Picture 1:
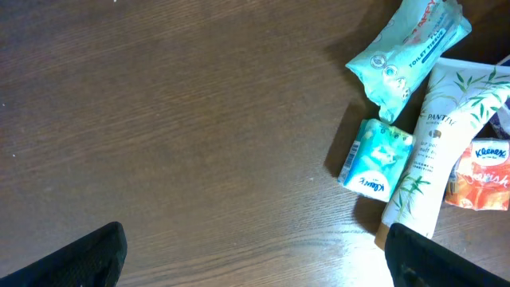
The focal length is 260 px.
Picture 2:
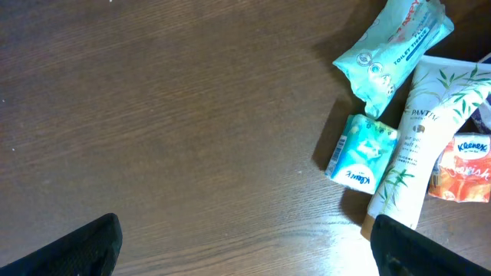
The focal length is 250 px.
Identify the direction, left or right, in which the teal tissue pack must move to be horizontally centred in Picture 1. left
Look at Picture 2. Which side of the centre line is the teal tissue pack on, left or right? right
